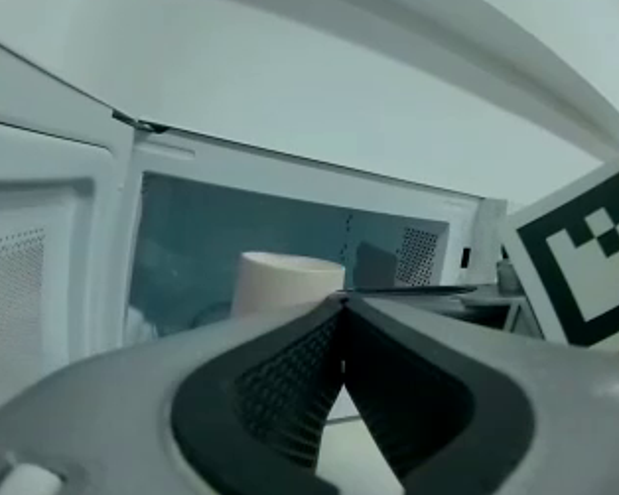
extra depth of point x=480, y=10 over the cup seen at x=286, y=282 (centimeters): 26
